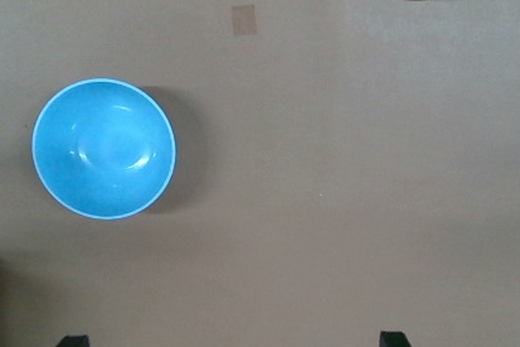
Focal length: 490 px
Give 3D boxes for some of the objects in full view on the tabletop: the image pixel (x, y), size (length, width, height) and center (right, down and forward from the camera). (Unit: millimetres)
- blue bowl: [102, 148]; [133, 129, 49]; [-151, -26, 494] mm

